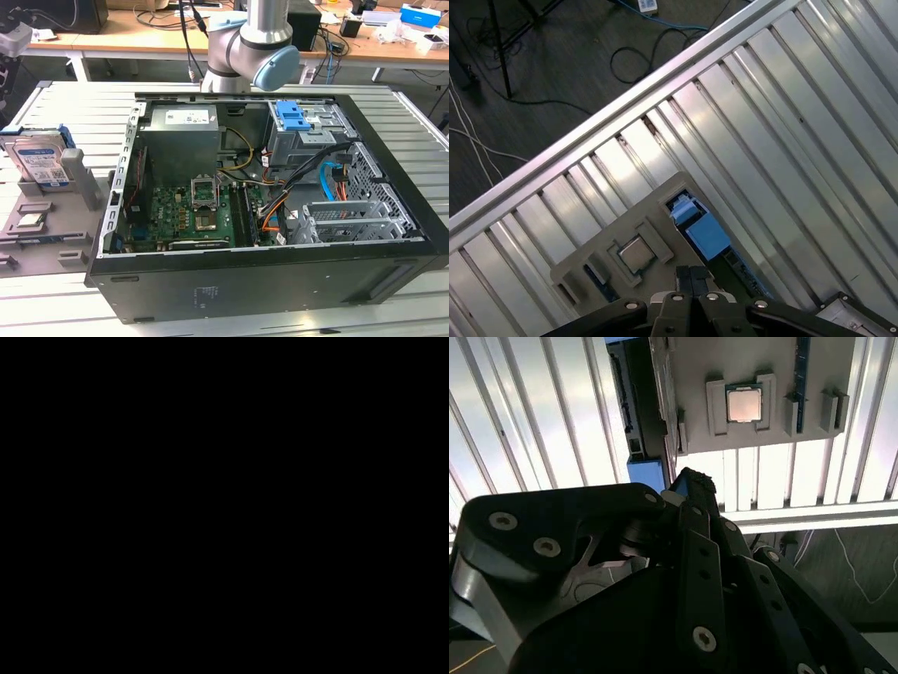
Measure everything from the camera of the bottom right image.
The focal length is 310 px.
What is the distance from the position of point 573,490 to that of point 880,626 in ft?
7.04

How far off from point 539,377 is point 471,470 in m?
0.15

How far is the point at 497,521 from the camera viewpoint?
0.237 ft

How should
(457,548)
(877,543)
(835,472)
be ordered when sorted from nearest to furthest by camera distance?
(457,548) → (835,472) → (877,543)

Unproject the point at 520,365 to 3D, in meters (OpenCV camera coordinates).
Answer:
(-0.152, -0.139, 0.302)

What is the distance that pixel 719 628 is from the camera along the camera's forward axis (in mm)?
69

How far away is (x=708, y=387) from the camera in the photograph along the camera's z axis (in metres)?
0.29

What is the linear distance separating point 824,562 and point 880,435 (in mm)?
1324

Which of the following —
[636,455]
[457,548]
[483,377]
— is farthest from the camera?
[483,377]

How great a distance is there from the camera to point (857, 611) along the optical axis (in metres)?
1.67

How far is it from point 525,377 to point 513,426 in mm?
57

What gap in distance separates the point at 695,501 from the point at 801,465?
0.843 ft

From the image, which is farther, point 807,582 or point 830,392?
point 830,392

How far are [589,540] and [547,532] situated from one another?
0.02 m

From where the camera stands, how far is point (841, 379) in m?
0.29

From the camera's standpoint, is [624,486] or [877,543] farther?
[877,543]

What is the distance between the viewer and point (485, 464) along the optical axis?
36.1cm

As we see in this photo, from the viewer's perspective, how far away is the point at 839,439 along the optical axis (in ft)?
1.09

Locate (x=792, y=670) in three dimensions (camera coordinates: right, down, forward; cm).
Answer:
(2.5, 3.5, 6.4)

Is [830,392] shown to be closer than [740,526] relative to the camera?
Yes

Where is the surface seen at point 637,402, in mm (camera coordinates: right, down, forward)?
(-20, -56, 167)

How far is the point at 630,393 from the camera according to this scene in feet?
0.54

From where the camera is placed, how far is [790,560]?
143.4 centimetres
